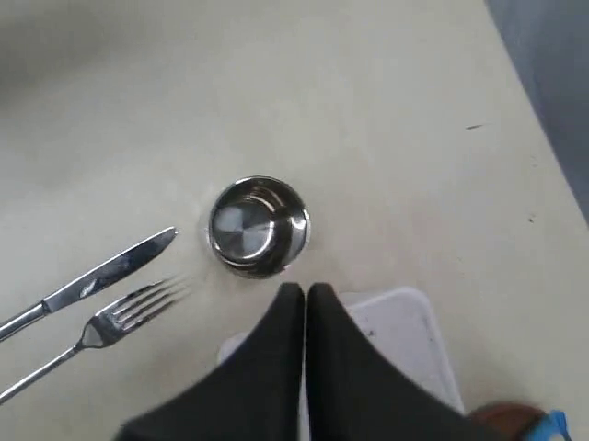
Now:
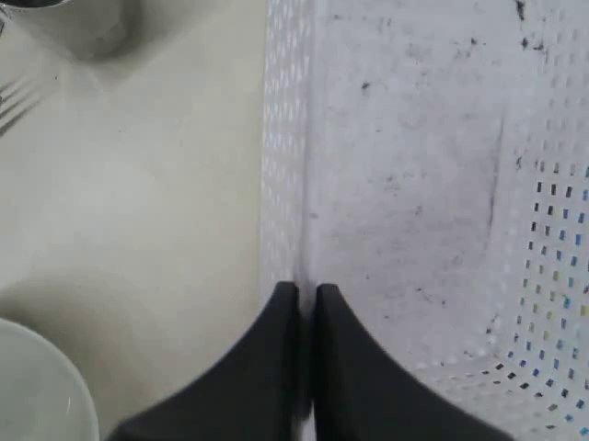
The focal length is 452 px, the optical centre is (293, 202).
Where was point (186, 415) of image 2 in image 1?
on the gripper
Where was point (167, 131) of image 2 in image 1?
hidden
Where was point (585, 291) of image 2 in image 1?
out of view
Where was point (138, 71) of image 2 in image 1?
[268, 282]
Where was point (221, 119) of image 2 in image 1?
hidden
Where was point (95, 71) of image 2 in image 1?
[238, 277]
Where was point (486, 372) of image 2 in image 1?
out of view
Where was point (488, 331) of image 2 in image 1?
out of view
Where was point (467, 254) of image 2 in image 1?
out of view
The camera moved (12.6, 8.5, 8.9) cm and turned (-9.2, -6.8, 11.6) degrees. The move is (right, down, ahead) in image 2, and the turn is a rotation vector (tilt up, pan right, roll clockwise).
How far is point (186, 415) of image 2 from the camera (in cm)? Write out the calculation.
In image 1: it moves with the camera, so can't triangulate
Depth by eye ≈ 5.8 cm
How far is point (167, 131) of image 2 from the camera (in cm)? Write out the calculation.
In image 1: hidden, so can't triangulate
Depth by eye ≈ 28.5 cm
